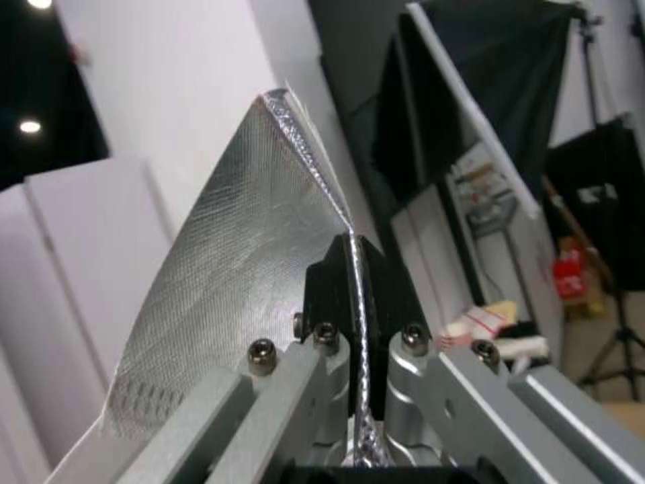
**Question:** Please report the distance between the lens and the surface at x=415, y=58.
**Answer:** Approx. 41.4 inches

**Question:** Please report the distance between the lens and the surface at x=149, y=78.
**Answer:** Approx. 43.2 inches

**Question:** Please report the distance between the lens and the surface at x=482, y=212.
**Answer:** Approx. 66.9 inches

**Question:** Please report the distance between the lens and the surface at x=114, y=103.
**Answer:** Approx. 48.2 inches

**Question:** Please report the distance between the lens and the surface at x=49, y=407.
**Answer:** Approx. 43.9 inches

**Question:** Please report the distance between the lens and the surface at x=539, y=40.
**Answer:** Approx. 40.5 inches

